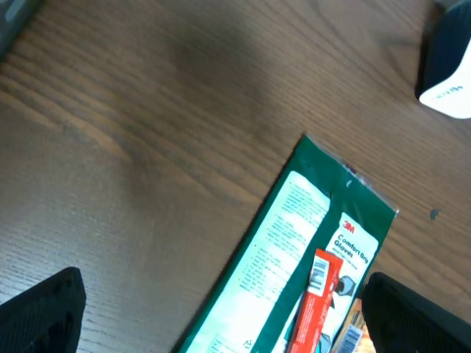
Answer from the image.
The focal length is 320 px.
Q1. How far forward along the gripper's axis does the orange-edged packet located at (327, 263) sit relative to the gripper's fingertips? Measure in millimeters.
A1. 165

Q2. The green packet located at (323, 212): nearer than 400 mm to the end effector's fingertips?
A2. yes

Q3. Gripper needs to go left or right to reach the orange-edged packet located at (327, 263)?
A3. right

